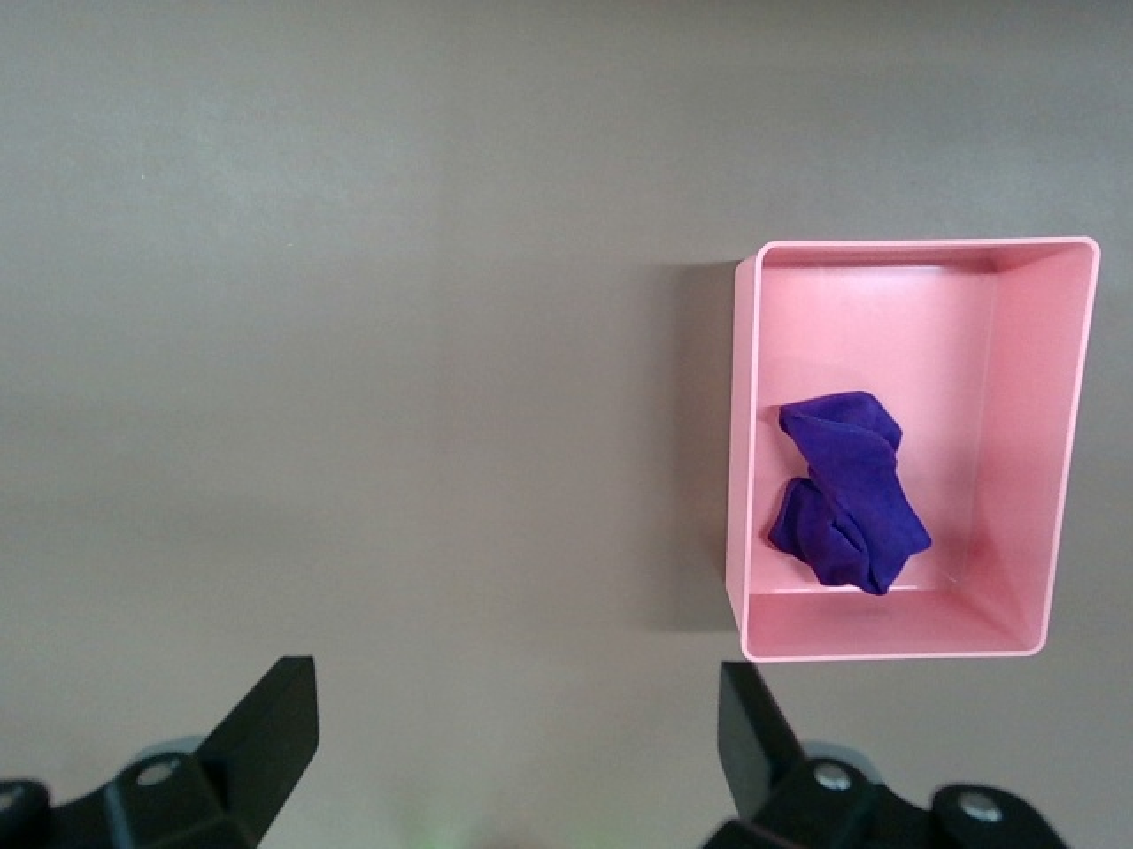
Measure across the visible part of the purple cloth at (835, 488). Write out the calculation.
Physical span: about 16.4 cm
Endpoints: (812, 401), (864, 590)
Apparent span = sqrt((864 - 812)^2 + (590 - 401)^2) = 196 px
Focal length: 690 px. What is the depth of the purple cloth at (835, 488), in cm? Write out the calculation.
Depth = focal length * physical span / apparent span = 690 * 16.4 / 196 = 57.7 cm
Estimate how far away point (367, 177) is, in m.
0.552
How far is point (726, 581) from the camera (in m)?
0.623
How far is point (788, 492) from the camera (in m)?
0.600
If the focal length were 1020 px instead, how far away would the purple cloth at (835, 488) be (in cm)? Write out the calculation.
Depth = focal length * physical span / apparent span = 1020 * 16.4 / 196 = 85.3 cm
